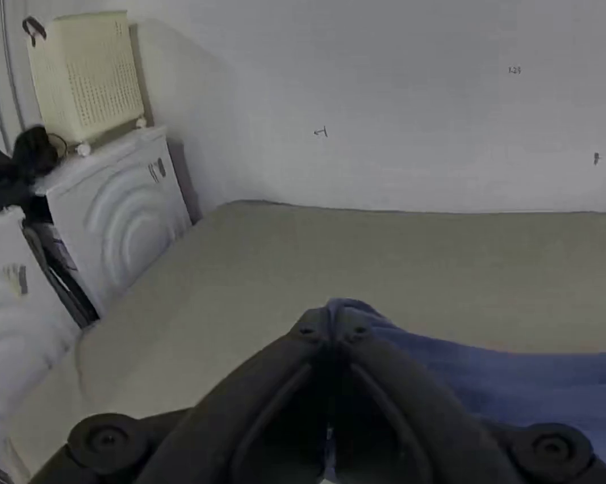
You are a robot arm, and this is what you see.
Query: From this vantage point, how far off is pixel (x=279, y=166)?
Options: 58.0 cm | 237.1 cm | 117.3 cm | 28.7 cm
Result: 117.3 cm
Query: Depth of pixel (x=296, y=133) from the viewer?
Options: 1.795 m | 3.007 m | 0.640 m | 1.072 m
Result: 1.072 m
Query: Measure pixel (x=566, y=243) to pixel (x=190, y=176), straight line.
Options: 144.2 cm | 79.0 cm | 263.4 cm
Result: 144.2 cm
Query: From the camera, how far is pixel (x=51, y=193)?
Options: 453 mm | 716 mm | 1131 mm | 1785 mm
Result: 716 mm
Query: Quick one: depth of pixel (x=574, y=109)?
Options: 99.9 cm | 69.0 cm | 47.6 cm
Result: 69.0 cm
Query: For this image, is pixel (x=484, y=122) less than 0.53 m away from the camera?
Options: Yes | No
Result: No
